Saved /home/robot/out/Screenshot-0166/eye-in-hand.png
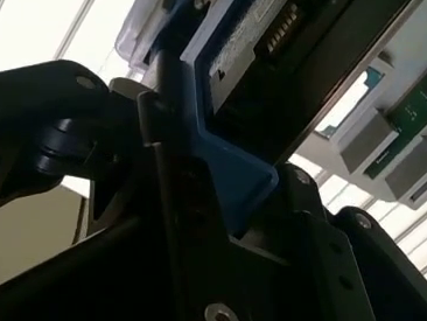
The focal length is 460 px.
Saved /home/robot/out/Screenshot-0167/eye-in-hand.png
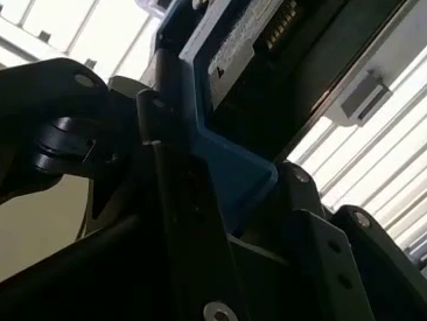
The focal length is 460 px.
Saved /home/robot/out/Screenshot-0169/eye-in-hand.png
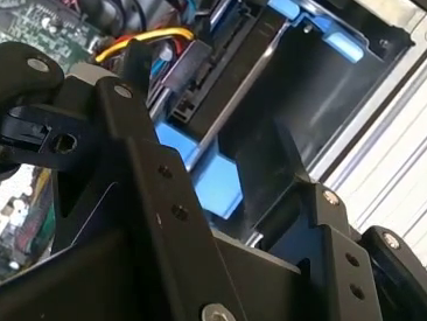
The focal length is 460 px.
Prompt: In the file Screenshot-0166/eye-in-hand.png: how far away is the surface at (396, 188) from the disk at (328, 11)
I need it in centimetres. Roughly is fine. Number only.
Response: 20

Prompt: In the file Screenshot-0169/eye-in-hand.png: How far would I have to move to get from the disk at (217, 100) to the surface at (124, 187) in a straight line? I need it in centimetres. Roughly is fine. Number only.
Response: 11

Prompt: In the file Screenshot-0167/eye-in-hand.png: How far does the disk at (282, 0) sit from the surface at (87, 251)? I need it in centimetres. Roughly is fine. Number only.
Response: 8

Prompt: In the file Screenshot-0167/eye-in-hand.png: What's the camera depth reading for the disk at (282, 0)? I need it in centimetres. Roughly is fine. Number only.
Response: 12

